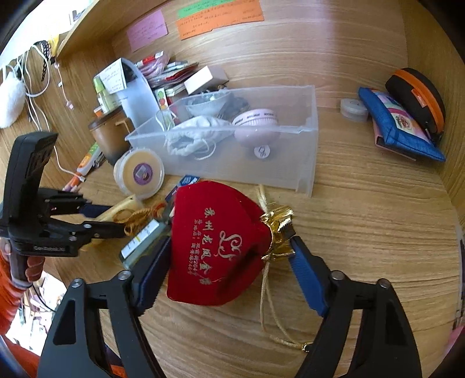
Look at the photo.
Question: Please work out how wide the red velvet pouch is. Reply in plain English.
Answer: Best guess: 5.8 cm.

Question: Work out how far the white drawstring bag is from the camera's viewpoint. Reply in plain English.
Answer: The depth is 17.4 cm.

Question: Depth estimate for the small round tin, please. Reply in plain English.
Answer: Roughly 25.6 cm.

